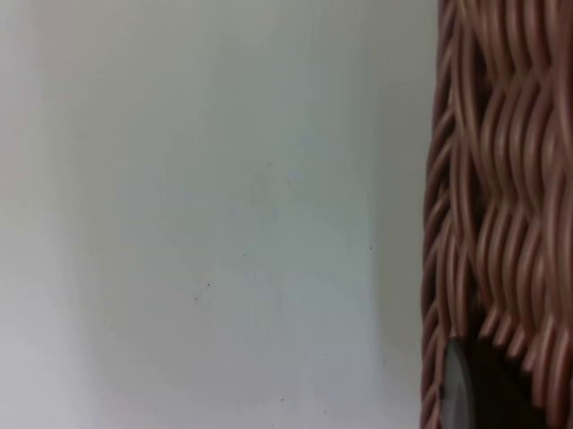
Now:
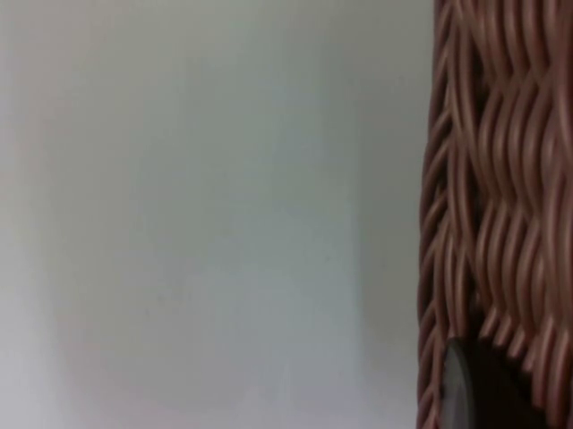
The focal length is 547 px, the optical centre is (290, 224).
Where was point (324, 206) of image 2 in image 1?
[368, 199]
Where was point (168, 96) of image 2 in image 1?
[217, 92]
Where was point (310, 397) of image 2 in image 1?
[353, 388]
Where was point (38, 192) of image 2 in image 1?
[96, 185]
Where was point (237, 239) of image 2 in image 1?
[283, 231]
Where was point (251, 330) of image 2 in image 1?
[295, 321]
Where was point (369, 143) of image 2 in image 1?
[413, 137]
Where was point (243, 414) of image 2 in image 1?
[287, 403]
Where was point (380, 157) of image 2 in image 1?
[424, 151]
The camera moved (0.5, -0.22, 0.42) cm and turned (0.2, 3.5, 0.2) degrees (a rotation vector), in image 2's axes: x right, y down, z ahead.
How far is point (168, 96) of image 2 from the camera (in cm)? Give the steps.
Same point in image 1: (217, 92)
Lens distortion: small
Corrected for the turn = (217, 92) rotated by (-0.2, -3.5, -0.2) degrees = (182, 93)
Shift in x = 182 - 168 = 14 px
Pixels from centre = 182 - 290 = -108 px
Depth = (focal length × move right - pixels from centre × move ahead) / shift = (547 × 0.5 - (-108) × 0.42) / 14 = (273.5 - (-45.36)) / 14 = 318.86 / 14 = 22.8 cm
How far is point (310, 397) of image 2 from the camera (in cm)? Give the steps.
Same point in image 1: (353, 388)
Lens distortion: small
Corrected for the turn = (353, 388) rotated by (-0.2, -3.5, -0.2) degrees = (320, 389)
Shift in x = 320 - 310 = 10 px
Pixels from centre = 320 - 290 = 30 px
Depth = (focal length × move right - pixels from centre × move ahead) / shift = (547 × 0.5 - 30 × 0.42) / 10 = (273.5 - 12.6) / 10 = 260.9 / 10 = 26.1 cm
